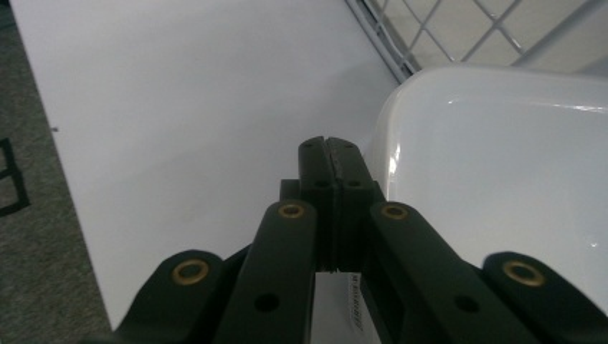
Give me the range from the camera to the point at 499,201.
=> 156 mm
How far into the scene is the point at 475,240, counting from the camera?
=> 149 mm
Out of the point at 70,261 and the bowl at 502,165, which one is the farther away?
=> The point at 70,261
